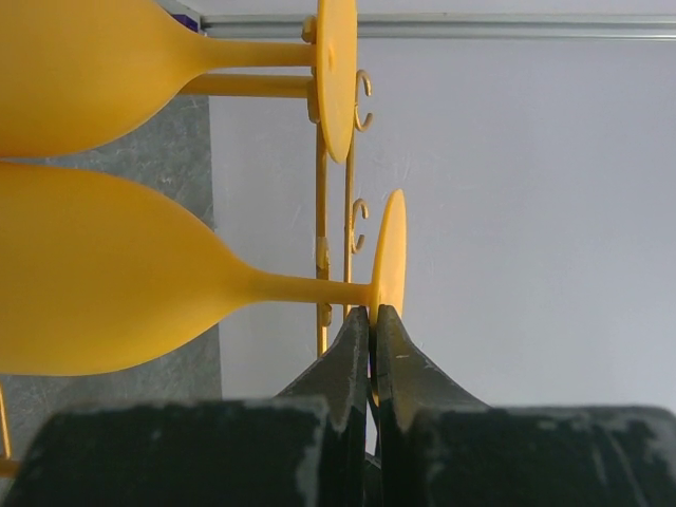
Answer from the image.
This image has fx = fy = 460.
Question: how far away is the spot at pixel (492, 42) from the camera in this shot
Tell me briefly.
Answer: Its depth is about 27.4 inches.

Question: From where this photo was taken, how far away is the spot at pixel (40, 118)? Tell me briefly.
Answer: Approximately 5.9 inches.

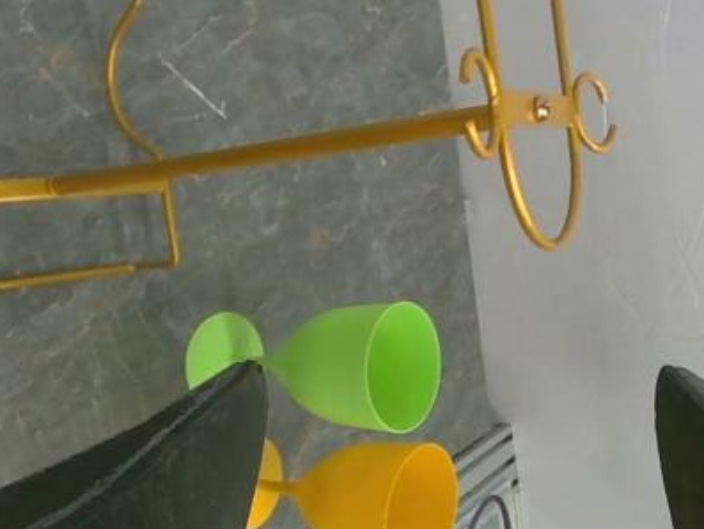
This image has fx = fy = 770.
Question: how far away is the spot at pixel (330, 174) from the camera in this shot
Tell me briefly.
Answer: Its depth is about 27.7 inches.

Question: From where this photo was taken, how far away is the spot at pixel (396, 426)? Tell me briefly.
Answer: Approximately 19.2 inches.

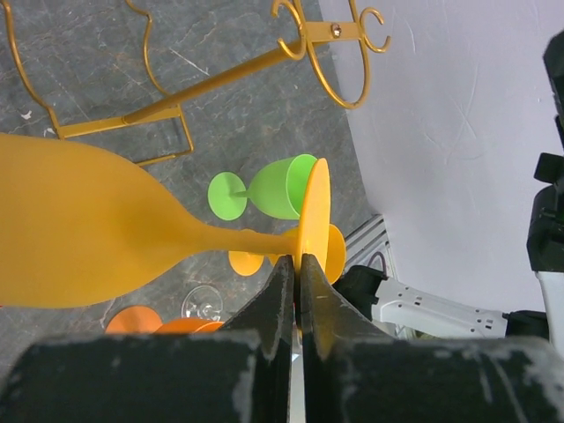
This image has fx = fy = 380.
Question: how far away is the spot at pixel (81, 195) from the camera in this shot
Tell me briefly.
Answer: Its depth is about 6.1 inches.

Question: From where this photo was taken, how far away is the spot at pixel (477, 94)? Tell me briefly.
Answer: Approximately 27.5 inches.

